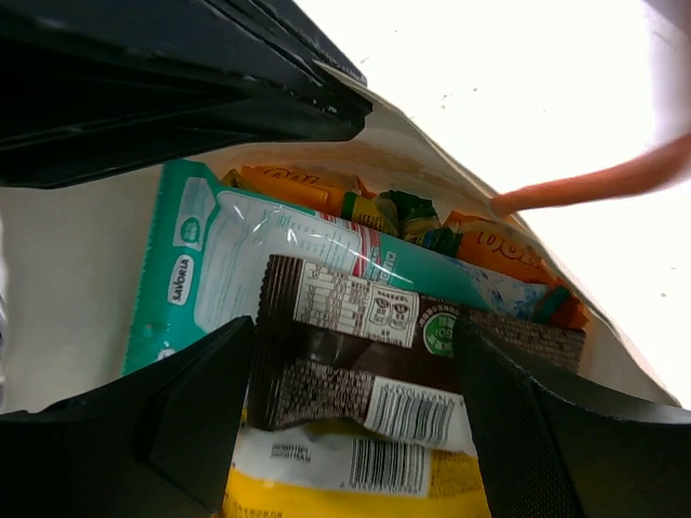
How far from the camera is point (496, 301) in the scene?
16.7 centimetres

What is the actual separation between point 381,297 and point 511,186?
29.3cm

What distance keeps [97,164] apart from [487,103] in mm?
401

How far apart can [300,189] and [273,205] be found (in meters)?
0.025

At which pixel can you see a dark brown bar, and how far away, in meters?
[356, 357], 0.147 meters

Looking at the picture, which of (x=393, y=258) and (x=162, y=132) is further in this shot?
(x=393, y=258)

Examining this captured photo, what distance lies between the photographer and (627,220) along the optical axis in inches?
15.02

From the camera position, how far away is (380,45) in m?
0.441

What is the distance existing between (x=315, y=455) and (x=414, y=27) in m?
0.438

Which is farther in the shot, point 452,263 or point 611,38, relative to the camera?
point 611,38

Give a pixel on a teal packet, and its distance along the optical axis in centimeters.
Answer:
[217,248], 15.7 centimeters

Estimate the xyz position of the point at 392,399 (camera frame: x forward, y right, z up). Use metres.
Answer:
(0.147, 0.013, -0.046)

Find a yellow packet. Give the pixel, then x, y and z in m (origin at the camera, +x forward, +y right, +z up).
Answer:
(325, 487), at (0.158, -0.011, -0.083)

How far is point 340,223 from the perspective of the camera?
16.2 cm

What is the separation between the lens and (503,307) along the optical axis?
167 millimetres

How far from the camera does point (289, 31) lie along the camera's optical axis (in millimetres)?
80

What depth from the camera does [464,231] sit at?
0.188 m

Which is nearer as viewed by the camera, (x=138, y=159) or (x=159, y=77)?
(x=159, y=77)

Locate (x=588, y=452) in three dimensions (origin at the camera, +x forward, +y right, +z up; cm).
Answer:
(6.1, 3.4, -2.7)

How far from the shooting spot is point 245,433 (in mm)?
156
